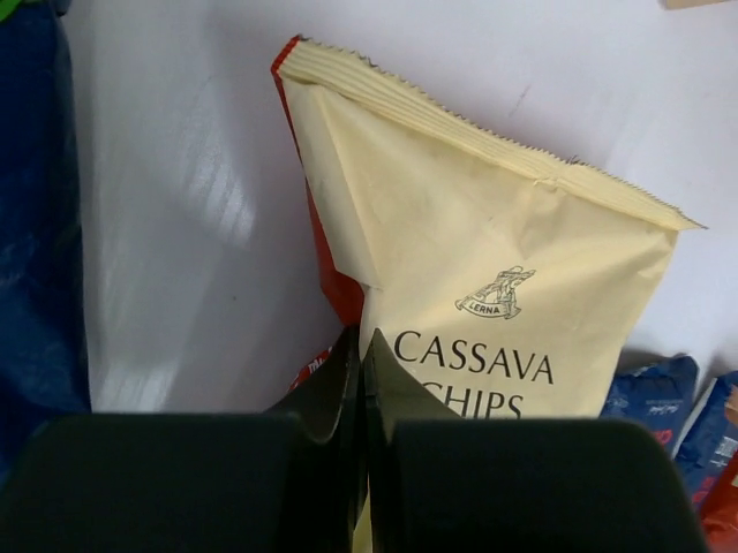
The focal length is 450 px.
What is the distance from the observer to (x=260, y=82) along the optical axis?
0.436 ft

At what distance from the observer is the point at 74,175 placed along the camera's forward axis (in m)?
0.102

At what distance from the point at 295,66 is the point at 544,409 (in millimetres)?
149

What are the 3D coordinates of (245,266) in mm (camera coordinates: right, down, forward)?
(-41, -5, 148)

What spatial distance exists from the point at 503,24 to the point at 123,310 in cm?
16.9

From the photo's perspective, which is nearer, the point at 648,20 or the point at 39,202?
the point at 39,202

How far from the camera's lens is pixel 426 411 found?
8.0cm

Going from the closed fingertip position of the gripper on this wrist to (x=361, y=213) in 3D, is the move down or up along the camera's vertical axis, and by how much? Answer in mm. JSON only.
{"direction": "up", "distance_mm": 39}

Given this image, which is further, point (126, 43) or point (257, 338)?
point (257, 338)

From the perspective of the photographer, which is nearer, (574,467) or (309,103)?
(574,467)

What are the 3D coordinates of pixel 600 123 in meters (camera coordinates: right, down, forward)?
(0.113, -0.077, 0.220)

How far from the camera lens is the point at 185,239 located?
0.445ft

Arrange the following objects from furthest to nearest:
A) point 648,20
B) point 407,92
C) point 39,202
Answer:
point 648,20 > point 407,92 > point 39,202

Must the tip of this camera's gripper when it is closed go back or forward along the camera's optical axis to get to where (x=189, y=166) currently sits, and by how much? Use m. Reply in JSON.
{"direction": "back", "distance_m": 0.019}

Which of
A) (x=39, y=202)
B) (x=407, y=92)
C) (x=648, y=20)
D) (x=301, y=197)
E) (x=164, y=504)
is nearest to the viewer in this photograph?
(x=164, y=504)

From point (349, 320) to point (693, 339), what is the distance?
13.52 inches

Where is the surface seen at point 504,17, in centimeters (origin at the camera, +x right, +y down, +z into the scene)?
(5.2, -10.1, 17.1)

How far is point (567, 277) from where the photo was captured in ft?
0.583

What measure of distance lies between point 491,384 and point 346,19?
0.133 m

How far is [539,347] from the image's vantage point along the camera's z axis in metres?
0.175

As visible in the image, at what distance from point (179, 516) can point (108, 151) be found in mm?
118

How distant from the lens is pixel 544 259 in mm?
169

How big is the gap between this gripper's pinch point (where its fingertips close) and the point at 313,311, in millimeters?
27

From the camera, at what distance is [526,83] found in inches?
7.36

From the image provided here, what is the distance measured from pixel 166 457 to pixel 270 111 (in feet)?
0.409

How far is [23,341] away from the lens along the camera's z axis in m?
0.102

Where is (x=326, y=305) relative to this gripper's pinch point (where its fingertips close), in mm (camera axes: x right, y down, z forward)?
(-15, -10, 20)
